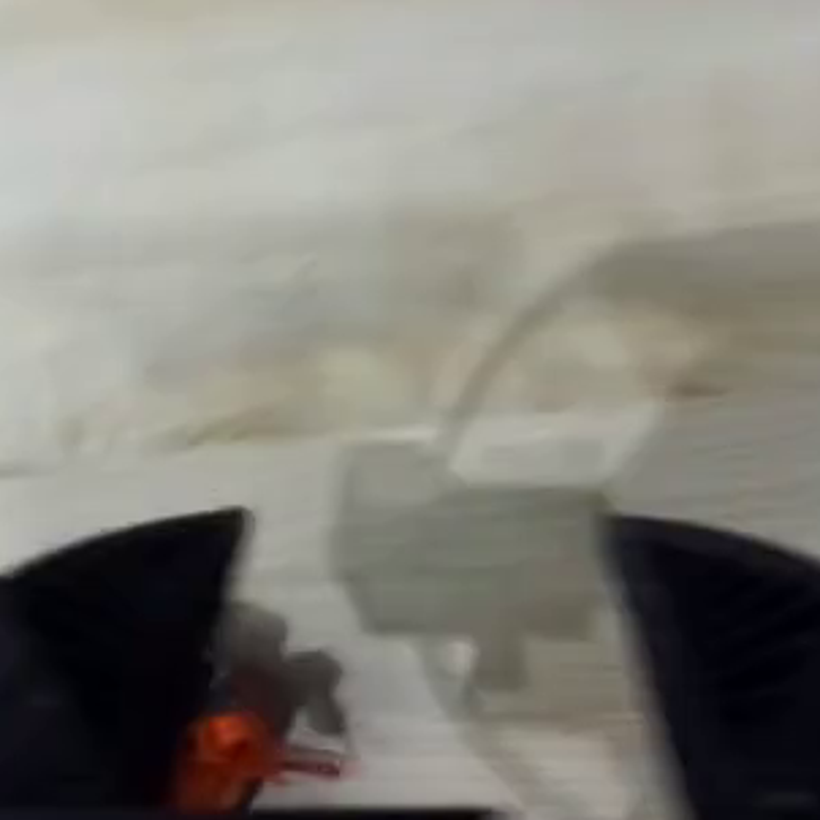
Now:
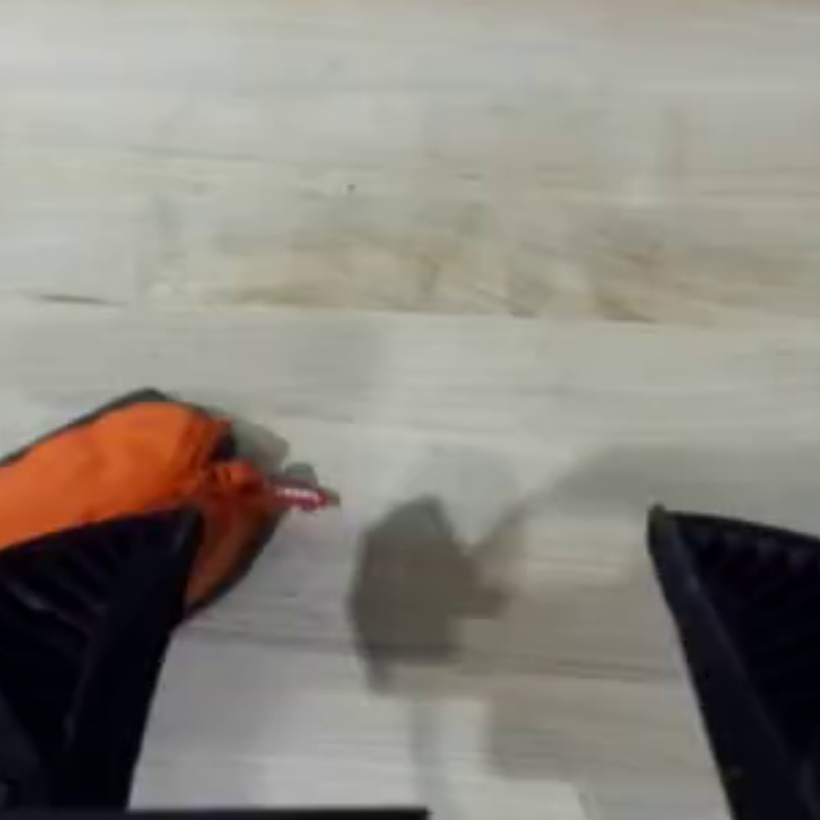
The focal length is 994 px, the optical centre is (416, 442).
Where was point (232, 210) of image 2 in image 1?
[160, 330]
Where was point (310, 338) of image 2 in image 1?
[290, 479]
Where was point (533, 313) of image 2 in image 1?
[567, 405]
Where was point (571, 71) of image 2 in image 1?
[564, 67]
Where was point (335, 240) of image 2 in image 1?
[296, 348]
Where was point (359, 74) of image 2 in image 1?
[286, 121]
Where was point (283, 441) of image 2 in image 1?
[280, 619]
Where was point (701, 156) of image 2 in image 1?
[760, 154]
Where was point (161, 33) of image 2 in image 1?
[26, 112]
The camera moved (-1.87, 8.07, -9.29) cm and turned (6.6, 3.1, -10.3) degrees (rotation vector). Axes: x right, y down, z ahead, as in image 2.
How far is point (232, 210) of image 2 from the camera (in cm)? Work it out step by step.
In image 1: (160, 330)
Lens distortion: small
Corrected for the turn = (160, 330) rotated by (-6.6, -3.1, 10.3) degrees = (119, 395)
Shift in y = 395 - 210 = 185 px
Pixels from centre = 395 - 442 = -47 px
Depth = (focal length · move down - pixels from centre · move ahead) / shift = (994 · 8.07 - (-47) · (-9.29)) / 185 = (8021.58 - 436.63) / 185 = 7584.95 / 185 = 41.0 cm
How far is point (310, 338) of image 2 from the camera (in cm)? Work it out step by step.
In image 1: (290, 479)
Lens distortion: small
Corrected for the turn = (290, 479) rotated by (-6.6, -3.1, 10.3) degrees = (219, 566)
Shift in y = 566 - 338 = 228 px
Pixels from centre = 566 - 442 = 124 px
Depth = (focal length · move down - pixels from centre · move ahead) / shift = (994 · 8.07 - 124 · (-9.29)) / 228 = (8021.58 - (-1151.96)) / 228 = 9173.54 / 228 = 40.2 cm
